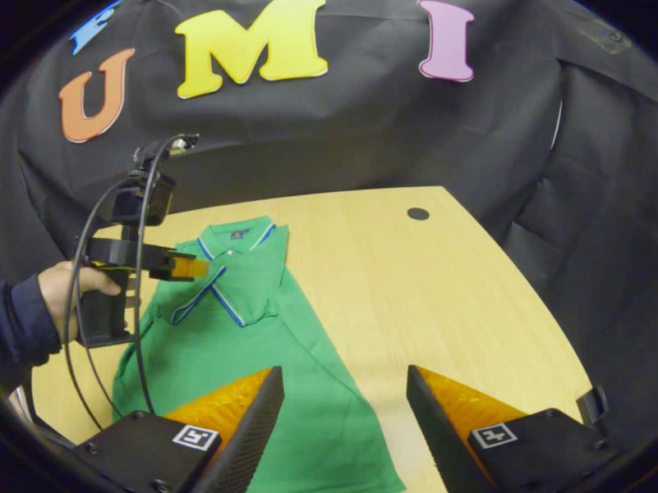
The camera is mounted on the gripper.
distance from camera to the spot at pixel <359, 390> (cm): 27.6
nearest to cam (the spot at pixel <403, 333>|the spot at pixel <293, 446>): spot at pixel <293, 446>
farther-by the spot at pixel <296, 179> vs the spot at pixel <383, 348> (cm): 33.7
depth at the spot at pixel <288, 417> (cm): 24.7
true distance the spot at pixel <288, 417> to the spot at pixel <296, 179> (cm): 59.6
